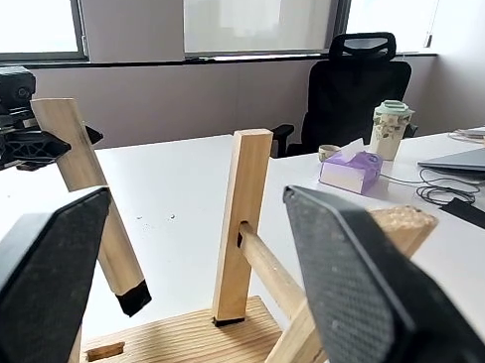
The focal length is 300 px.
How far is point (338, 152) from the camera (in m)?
0.728
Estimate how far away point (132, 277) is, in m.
0.321
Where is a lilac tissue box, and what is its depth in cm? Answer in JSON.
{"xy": [354, 175], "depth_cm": 66.3}
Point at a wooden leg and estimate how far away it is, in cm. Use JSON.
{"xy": [251, 144], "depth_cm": 27.0}
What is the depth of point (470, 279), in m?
0.428
